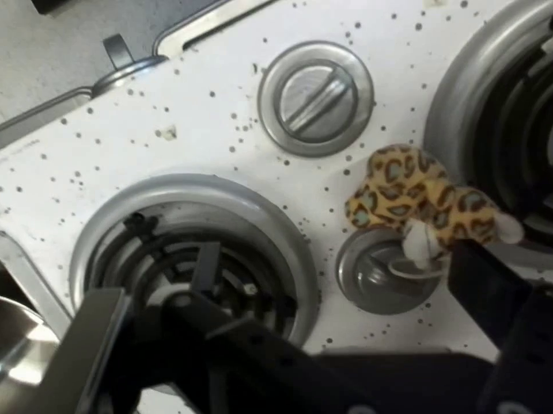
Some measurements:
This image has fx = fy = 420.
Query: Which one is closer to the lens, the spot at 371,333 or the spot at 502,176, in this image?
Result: The spot at 502,176.
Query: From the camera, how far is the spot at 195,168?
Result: 216 millimeters.
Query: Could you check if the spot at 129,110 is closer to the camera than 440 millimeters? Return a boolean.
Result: True
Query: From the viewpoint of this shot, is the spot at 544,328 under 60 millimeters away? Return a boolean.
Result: False
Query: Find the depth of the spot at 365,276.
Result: 222 millimeters.
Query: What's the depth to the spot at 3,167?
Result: 219 millimeters.
